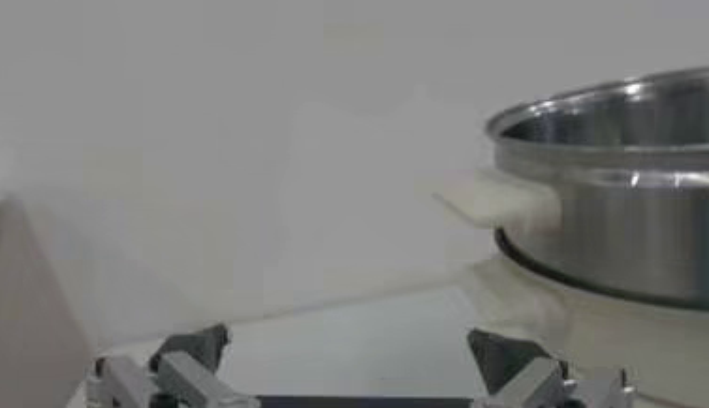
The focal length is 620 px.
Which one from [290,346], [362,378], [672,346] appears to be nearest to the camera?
[672,346]

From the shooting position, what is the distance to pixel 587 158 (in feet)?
1.00

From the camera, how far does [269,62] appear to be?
658mm

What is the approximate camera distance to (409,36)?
0.66 metres

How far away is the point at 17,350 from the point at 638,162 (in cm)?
71.0

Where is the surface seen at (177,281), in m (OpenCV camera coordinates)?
(-0.205, 0.089, 0.708)

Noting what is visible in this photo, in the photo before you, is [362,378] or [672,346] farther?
[362,378]

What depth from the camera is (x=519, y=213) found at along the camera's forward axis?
32.9 centimetres

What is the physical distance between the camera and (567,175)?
0.32 m

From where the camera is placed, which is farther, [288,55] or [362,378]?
[288,55]

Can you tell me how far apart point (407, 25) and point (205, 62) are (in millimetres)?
219

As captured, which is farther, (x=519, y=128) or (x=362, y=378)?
(x=362, y=378)

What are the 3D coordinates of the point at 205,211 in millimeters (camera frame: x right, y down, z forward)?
(-168, 8, 692)

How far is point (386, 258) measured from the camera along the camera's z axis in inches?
27.98

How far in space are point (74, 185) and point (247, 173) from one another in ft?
0.64

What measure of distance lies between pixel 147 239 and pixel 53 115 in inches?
6.72

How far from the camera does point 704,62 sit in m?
0.66

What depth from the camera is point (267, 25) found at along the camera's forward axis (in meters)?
0.65

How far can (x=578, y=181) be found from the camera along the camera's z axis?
1.028ft

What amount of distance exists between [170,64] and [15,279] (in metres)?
0.31

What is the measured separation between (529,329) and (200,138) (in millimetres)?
440

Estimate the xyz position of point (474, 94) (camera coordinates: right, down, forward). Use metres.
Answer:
(0.129, -0.118, 0.674)

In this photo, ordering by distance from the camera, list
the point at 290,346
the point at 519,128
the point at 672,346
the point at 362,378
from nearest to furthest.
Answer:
the point at 672,346 < the point at 519,128 < the point at 362,378 < the point at 290,346
